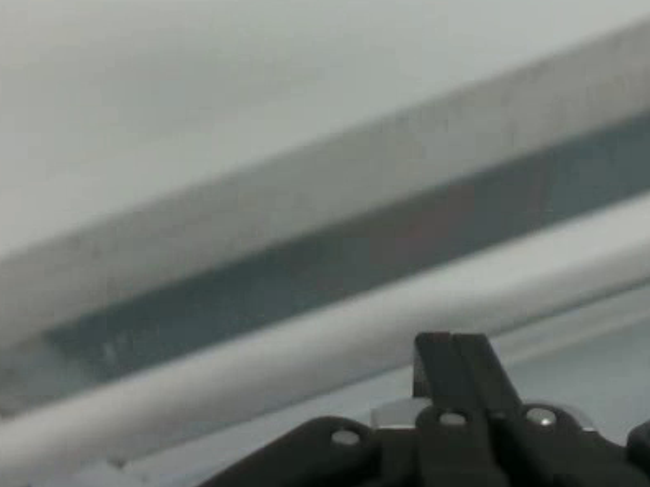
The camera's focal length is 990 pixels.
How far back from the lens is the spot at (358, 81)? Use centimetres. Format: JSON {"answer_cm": 27.9}
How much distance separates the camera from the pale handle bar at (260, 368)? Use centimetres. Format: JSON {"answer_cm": 25.8}
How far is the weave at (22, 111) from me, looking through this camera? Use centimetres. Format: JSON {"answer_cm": null}
